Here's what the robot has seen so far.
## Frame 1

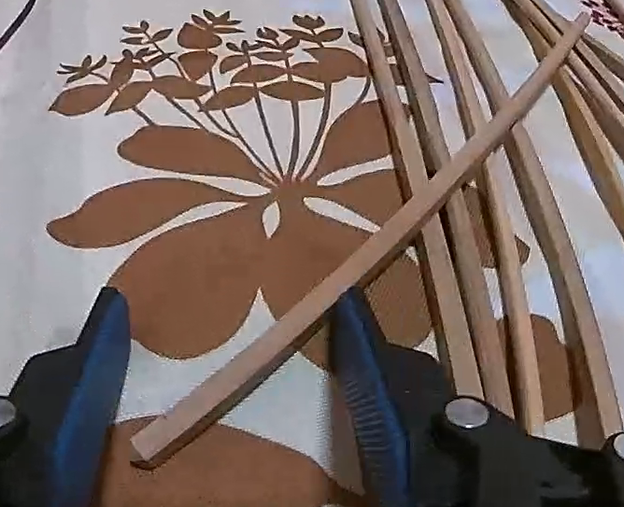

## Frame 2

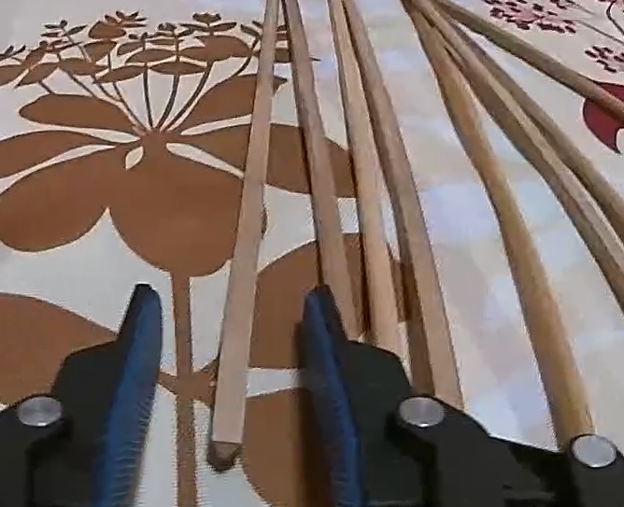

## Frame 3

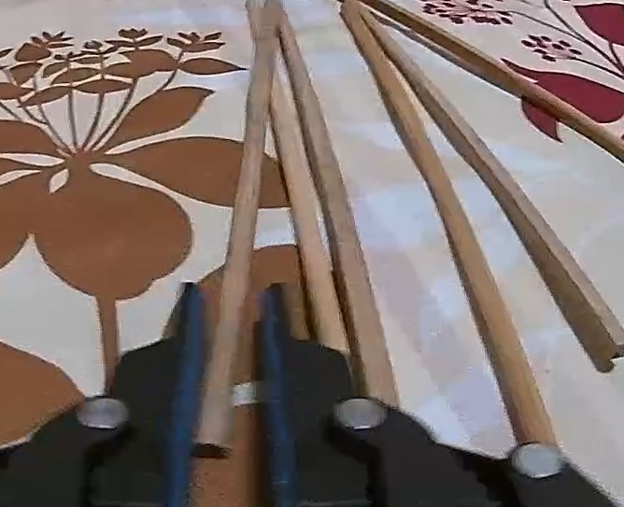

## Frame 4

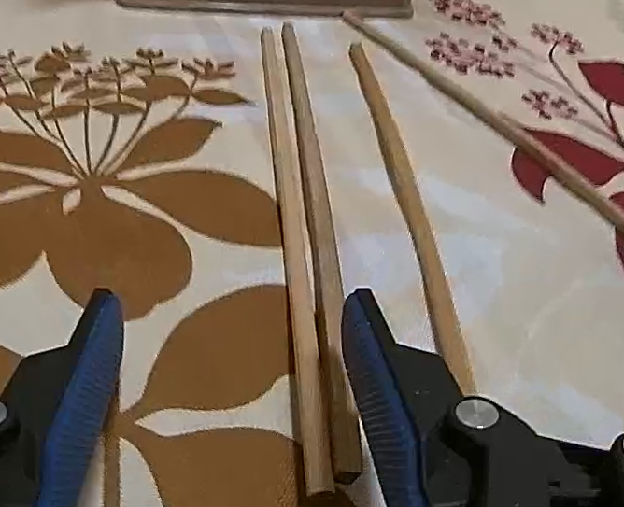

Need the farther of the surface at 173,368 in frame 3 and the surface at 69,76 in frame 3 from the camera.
The surface at 69,76 in frame 3
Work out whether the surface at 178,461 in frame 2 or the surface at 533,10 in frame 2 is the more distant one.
The surface at 533,10 in frame 2
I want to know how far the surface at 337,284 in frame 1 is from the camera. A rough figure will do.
14 centimetres
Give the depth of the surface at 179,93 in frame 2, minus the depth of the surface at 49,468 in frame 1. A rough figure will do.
13 centimetres
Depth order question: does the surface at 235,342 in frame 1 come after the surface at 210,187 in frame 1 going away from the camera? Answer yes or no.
No
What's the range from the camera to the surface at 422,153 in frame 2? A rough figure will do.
19 centimetres
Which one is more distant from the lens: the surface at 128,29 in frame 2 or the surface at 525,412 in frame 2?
The surface at 128,29 in frame 2
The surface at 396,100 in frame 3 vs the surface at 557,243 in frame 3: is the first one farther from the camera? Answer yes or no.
Yes
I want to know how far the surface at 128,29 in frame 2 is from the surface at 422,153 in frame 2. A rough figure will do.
14 centimetres
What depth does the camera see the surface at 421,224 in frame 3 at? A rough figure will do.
16 centimetres
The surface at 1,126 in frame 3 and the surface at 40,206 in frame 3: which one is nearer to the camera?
The surface at 40,206 in frame 3
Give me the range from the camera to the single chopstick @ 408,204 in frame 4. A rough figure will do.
20 centimetres
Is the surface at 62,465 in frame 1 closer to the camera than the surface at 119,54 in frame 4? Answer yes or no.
Yes
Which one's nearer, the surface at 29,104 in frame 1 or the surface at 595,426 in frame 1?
The surface at 595,426 in frame 1
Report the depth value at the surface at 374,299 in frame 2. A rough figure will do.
14 centimetres
